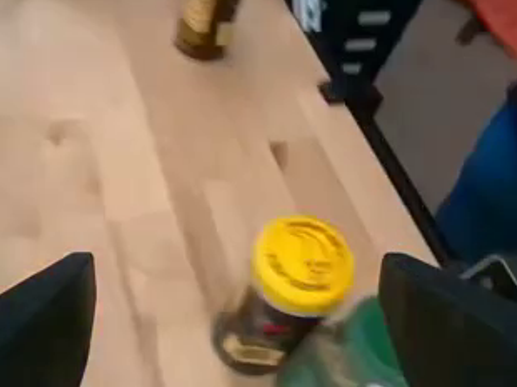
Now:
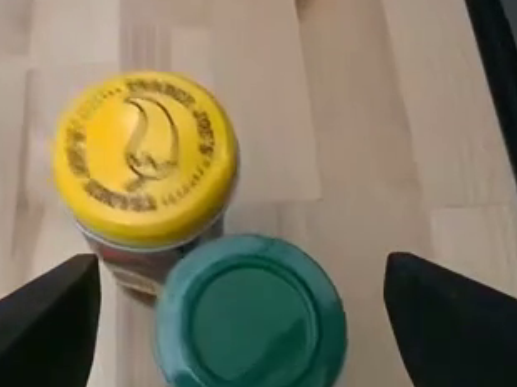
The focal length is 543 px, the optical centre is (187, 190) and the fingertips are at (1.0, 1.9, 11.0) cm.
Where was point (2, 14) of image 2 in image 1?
[75, 182]
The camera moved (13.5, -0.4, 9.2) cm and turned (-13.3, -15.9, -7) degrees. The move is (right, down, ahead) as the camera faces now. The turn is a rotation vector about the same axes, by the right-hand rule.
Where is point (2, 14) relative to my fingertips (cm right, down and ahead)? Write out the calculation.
In image 1: (75, 182)
Lens distortion: small
With the camera's turn undone = (75, 182) rotated by (13.3, 15.9, 7) degrees = (236, 49)
Parallax in x = 236 - 2 = 234 px
Pixels from centre = 236 - 187 = 49 px
Depth = (focal length * move right - pixels from centre * move ahead) / parallax = (543 * 13.5 - 49 * 9.2) / 234 = (7330.5 - 450.8) / 234 = 6879.7 / 234 = 29.4 cm
Right of the camera ~ -10.1 cm
Down from the camera ~ -9.7 cm
From the fingertips = (right, down, depth) - fingertips = (-10.1, -9.7, 29.4) - (1.0, 1.9, 11.0) = (-11.1, -11.6, 18.4) cm
Between the fingers? no
